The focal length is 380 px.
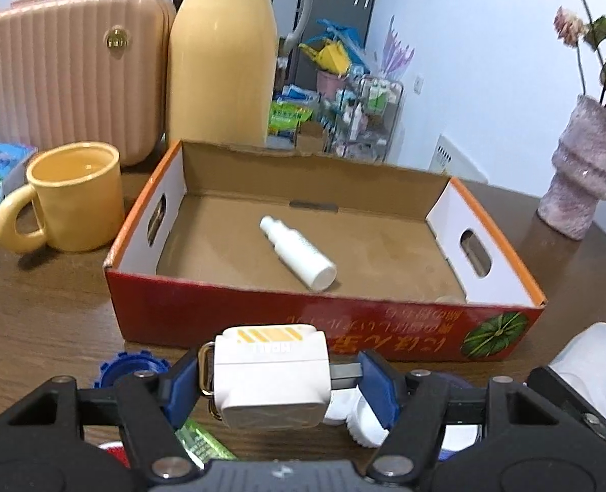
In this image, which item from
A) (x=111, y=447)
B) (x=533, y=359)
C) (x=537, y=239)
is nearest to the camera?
(x=111, y=447)

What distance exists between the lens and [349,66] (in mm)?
2173

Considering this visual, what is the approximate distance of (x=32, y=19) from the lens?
0.999 ft

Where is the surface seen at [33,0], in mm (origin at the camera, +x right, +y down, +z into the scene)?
(-362, -346, 337)

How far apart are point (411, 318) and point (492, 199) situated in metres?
0.46

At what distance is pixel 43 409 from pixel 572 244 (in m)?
0.71

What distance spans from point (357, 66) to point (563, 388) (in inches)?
93.35

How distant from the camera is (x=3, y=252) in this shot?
298 millimetres

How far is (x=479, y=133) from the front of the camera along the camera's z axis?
1225mm

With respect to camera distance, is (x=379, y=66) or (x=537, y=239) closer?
(x=537, y=239)

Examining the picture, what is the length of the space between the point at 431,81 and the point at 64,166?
168.0cm

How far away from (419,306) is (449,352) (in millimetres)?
73

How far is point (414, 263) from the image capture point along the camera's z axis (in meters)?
0.40

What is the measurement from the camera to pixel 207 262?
340 mm

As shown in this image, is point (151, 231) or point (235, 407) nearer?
point (235, 407)

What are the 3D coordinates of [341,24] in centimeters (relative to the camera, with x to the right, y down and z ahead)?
(31.1, -171.6, 257.0)

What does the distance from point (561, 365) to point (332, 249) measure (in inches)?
10.35

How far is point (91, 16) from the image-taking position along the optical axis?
325 millimetres

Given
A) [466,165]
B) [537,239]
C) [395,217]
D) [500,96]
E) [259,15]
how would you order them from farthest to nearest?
[466,165]
[500,96]
[537,239]
[395,217]
[259,15]

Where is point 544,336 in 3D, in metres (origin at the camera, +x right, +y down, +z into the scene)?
(0.259, 0.093, 0.336)

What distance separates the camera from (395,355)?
10.84 inches

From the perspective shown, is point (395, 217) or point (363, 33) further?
point (363, 33)

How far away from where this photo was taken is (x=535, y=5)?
84.4 centimetres
